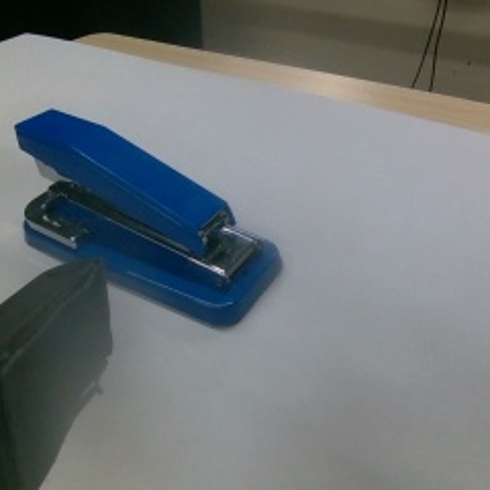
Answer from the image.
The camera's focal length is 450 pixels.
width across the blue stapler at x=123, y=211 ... 2.3 inches
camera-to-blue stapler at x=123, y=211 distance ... 7.7 inches
